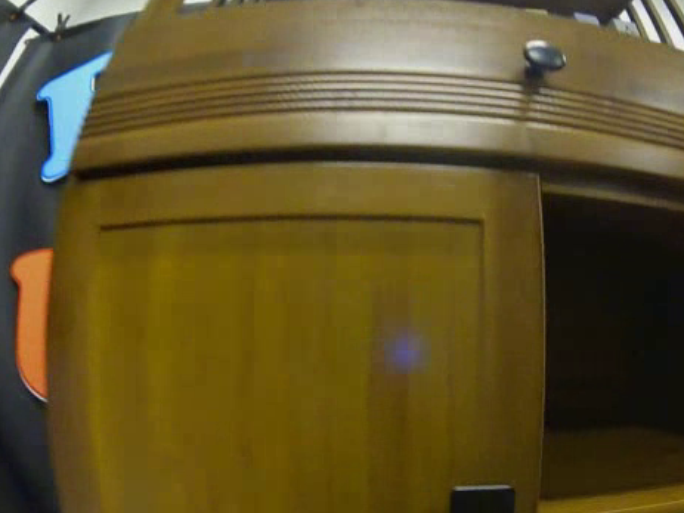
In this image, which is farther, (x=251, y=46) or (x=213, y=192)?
(x=251, y=46)

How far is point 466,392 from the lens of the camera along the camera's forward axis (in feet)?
0.659

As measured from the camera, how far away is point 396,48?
9.94 inches

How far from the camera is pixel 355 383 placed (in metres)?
0.204

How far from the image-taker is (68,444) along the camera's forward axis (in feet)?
0.659

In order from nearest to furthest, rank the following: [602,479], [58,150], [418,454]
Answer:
1. [418,454]
2. [602,479]
3. [58,150]

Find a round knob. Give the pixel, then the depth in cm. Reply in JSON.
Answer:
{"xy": [544, 56], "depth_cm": 23.2}

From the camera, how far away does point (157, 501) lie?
194 mm

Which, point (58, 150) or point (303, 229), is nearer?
point (303, 229)

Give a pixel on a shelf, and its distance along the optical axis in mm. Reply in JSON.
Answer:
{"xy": [653, 473], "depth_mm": 243}

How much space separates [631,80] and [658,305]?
37.0 centimetres

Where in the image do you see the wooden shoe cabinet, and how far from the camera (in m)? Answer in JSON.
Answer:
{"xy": [446, 111], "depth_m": 0.236}

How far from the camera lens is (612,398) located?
50.7cm

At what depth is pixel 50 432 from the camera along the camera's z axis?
203 millimetres

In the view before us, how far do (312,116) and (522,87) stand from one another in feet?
0.380

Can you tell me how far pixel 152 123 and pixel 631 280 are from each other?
0.578m

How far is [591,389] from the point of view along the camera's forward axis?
20.17 inches

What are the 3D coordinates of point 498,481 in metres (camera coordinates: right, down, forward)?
(0.072, 0.118, 0.189)

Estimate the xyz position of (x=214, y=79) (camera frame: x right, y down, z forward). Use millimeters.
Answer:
(-76, -119, 251)

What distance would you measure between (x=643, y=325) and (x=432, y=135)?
1.541 ft
